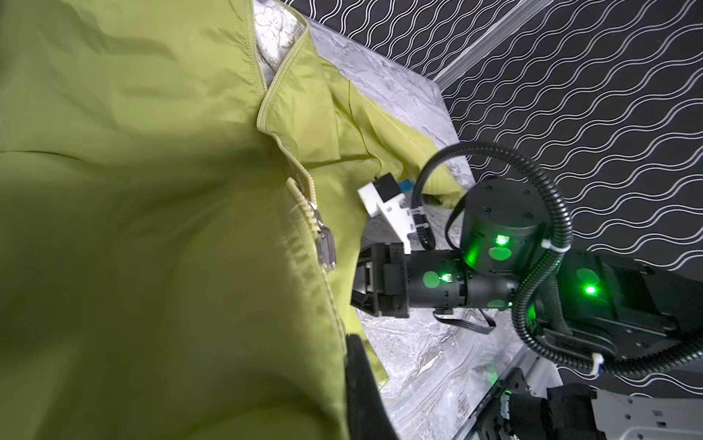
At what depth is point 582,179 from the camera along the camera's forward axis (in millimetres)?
570

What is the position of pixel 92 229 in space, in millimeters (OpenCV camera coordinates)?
(-191, 16, 183)

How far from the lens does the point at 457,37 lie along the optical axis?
26.92 inches

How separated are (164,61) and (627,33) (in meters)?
0.840

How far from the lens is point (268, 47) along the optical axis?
1.101 feet

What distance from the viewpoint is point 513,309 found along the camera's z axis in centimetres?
21.2

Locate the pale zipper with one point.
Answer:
(304, 202)

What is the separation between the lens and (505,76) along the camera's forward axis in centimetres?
69.6

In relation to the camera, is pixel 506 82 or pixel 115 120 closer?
pixel 115 120

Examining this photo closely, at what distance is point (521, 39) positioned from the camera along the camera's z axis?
66.3cm

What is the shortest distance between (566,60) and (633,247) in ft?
1.386

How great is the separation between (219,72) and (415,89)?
0.564 metres

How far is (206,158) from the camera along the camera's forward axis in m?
0.233

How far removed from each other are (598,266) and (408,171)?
23.7 cm

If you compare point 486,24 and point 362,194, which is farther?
point 486,24

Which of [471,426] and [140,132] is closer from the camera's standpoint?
[140,132]

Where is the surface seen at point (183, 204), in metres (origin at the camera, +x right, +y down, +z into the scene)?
(-0.143, -0.002, 0.215)

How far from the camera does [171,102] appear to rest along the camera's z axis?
0.750 ft
